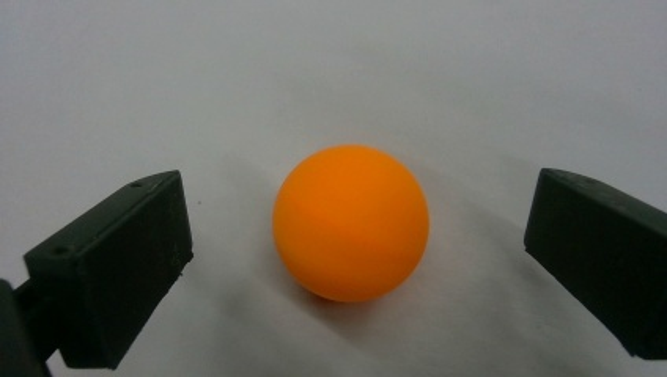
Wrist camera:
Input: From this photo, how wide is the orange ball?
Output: ~38 millimeters
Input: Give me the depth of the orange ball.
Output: ~79 millimeters
